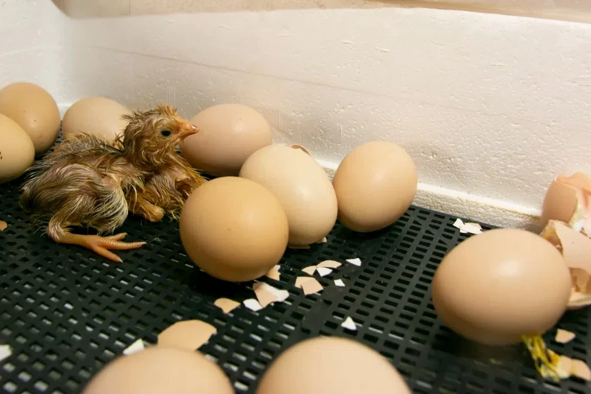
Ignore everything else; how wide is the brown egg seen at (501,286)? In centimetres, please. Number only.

4.5

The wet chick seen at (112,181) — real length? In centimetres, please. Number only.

9.1

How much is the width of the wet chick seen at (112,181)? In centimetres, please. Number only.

5.9

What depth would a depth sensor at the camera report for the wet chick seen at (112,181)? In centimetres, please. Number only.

39.4

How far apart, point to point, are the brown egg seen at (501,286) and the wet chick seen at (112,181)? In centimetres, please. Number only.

18.9

